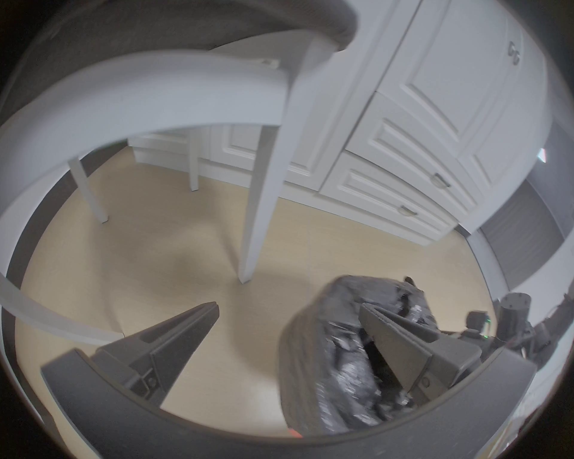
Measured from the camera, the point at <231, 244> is sixteen inches away.
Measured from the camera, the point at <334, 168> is eighteen inches away.
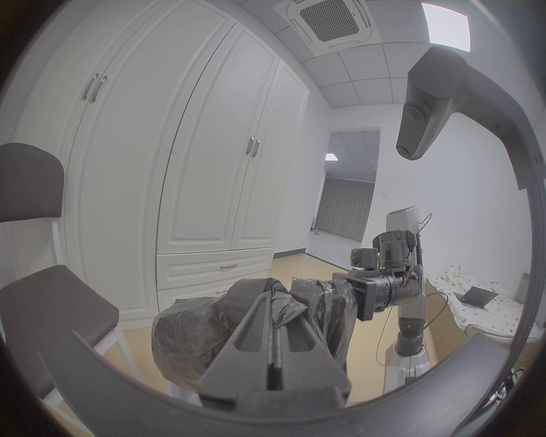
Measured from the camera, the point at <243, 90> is twenty-five inches away.
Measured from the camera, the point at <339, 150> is one hundred sixty inches away.
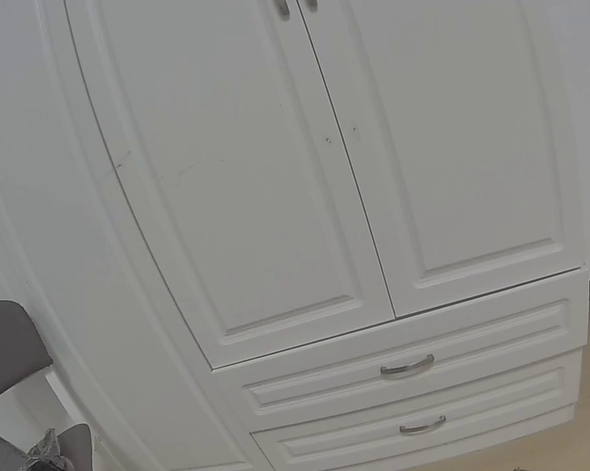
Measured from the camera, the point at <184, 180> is twenty-three inches away.
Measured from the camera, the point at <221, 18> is twenty inches away.
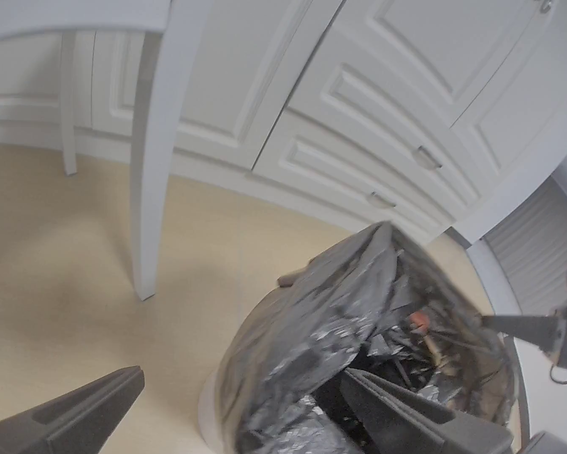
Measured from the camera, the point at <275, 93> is seventeen inches away.
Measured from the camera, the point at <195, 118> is seventeen inches away.
